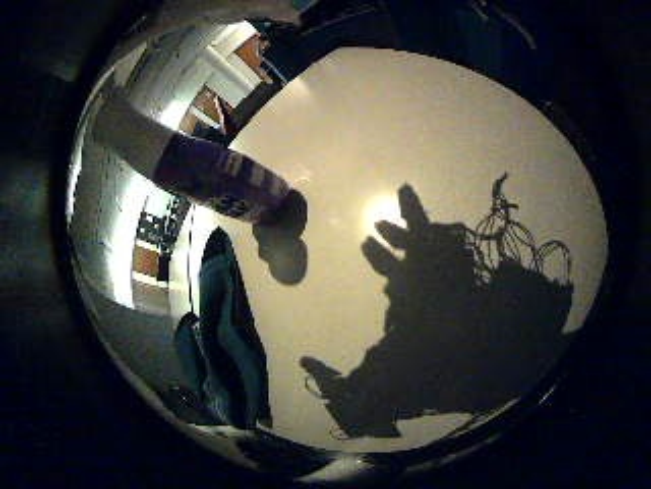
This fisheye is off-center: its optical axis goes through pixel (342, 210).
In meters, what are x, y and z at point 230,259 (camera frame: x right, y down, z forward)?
(-0.178, 0.084, 0.195)

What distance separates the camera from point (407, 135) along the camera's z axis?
0.475ft

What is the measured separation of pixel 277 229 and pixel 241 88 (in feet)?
22.094

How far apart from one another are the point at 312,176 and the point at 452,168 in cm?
15.1

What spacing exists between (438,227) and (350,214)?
0.251ft

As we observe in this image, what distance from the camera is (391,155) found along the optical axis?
0.477 feet

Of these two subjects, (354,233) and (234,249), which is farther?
(234,249)

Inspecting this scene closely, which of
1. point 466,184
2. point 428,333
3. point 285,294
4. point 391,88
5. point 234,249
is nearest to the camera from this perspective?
point 428,333

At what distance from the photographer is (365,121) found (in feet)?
0.587

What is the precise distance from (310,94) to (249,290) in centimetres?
38.2

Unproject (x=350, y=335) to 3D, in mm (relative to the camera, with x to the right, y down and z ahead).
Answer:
(5, 108, 104)

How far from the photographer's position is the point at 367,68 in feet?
0.772

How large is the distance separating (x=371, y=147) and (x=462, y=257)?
135 millimetres

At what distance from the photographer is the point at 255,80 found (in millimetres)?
3964

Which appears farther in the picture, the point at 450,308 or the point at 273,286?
the point at 273,286

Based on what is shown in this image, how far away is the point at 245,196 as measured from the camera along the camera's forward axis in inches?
4.76

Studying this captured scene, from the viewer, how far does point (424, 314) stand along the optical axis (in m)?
0.088

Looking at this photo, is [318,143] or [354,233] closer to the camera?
[354,233]

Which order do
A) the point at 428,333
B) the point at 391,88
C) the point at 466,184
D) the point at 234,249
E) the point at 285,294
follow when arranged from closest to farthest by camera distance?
the point at 428,333
the point at 466,184
the point at 285,294
the point at 391,88
the point at 234,249

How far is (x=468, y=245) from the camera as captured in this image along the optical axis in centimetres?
9.1

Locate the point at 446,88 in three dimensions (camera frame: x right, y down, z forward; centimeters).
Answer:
(13.2, -15.3, 14.3)

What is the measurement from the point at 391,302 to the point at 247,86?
6.846 meters

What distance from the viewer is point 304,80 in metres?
0.352
